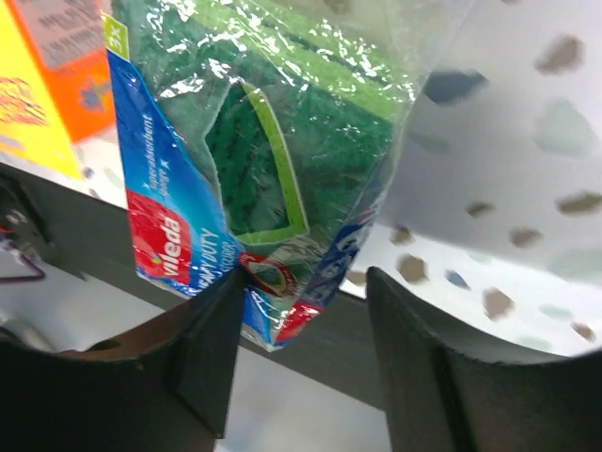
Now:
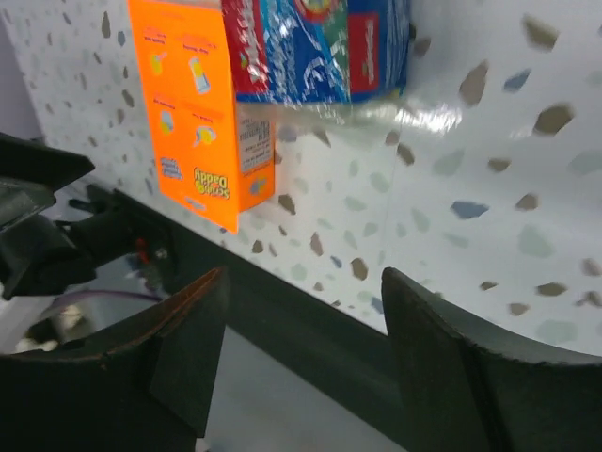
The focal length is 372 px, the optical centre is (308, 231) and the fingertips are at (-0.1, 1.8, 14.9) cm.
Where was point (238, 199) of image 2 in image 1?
[60, 119]
